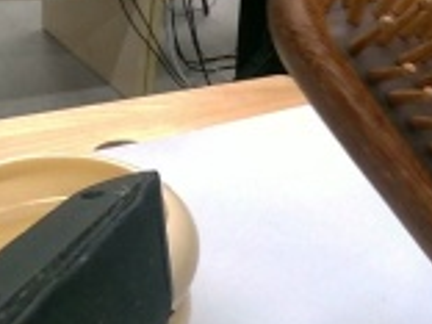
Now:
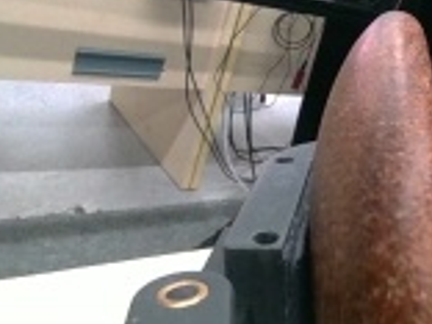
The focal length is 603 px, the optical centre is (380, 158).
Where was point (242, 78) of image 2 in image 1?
out of view
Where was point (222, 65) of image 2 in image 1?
out of view
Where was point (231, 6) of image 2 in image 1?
out of view
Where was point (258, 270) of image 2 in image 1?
on the gripper
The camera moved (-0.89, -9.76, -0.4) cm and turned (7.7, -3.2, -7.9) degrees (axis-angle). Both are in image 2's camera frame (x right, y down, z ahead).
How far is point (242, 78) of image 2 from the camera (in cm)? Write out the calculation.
In image 1: out of view, so can't triangulate
Depth: about 168.1 cm
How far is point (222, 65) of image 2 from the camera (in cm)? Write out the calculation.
In image 1: out of view, so can't triangulate
Depth: about 161.1 cm
